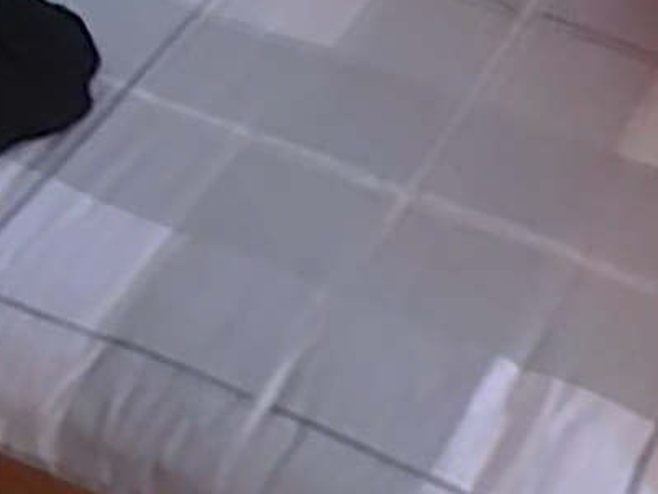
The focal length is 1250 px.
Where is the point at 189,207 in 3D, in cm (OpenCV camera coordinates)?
(-13.3, -3.7, 123.1)

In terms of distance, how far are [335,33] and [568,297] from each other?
39.9 centimetres

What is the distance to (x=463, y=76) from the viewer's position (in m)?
1.311

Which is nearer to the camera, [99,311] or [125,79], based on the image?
[99,311]

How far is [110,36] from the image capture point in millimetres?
1322

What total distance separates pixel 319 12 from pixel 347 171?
0.208m

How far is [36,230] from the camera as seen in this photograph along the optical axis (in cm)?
122.0

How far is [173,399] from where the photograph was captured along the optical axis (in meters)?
1.128

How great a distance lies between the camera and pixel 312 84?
1.311 meters

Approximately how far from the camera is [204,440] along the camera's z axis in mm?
1110

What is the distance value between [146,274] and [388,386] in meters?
0.259

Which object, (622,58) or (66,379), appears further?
(622,58)

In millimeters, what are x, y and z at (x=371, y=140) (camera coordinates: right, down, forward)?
(44, -107, 1275)

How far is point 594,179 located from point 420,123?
0.615 feet

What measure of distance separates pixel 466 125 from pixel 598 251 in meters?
0.199

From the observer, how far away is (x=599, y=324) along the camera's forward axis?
1.135 meters

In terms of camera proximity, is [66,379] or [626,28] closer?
[66,379]

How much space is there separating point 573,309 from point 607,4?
389mm

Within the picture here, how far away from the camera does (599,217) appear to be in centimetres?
120.7

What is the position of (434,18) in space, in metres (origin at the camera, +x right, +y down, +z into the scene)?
(0.113, -0.242, 1.351)

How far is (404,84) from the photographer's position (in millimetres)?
1309
